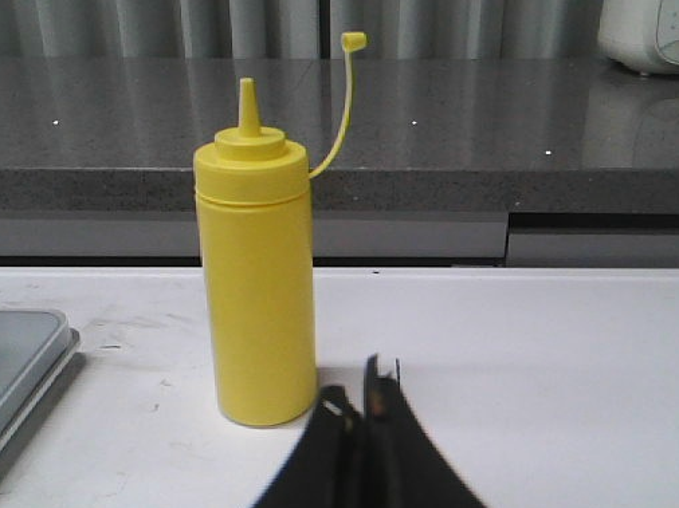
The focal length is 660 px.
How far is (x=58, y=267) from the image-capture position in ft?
1.994

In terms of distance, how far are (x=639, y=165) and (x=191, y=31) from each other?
80.9 centimetres

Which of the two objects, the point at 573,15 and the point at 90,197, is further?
the point at 573,15

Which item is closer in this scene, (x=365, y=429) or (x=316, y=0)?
(x=365, y=429)

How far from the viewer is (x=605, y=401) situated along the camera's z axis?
0.418m

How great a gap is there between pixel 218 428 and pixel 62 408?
103 millimetres

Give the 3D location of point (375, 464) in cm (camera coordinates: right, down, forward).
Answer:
(0.5, 2.8, 8.9)

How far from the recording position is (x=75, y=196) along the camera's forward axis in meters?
0.573

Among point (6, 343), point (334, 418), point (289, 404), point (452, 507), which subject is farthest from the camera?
point (6, 343)

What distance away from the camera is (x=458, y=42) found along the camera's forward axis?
1.126 metres

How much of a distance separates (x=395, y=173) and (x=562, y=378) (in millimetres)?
215

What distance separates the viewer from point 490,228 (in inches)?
23.01

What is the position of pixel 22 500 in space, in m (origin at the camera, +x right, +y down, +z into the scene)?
(-0.165, 0.128, 0.350)

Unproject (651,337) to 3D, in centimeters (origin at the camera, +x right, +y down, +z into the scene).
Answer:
(22.9, 6.1, 48.6)

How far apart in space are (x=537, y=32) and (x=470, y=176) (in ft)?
2.256

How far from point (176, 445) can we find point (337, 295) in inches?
7.97

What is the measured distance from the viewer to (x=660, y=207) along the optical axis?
554 mm

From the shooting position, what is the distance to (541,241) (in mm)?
588

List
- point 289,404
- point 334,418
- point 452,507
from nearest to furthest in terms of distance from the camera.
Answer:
point 452,507 < point 334,418 < point 289,404

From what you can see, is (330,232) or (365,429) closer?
(365,429)

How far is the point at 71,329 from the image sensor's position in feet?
1.523

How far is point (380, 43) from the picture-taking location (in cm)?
113.5

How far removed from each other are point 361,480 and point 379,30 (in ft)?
3.666
